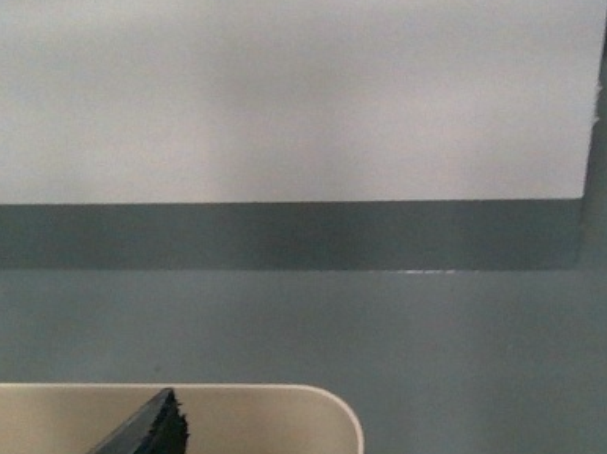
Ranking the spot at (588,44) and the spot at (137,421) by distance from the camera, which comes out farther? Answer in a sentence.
The spot at (588,44) is the farther one.
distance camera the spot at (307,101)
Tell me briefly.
Depth: 30 inches.
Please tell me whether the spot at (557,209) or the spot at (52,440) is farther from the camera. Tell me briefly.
The spot at (557,209), by depth.
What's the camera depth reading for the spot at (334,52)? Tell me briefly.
Maybe 29 inches.
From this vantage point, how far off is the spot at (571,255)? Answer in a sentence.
It's about 33 inches away.
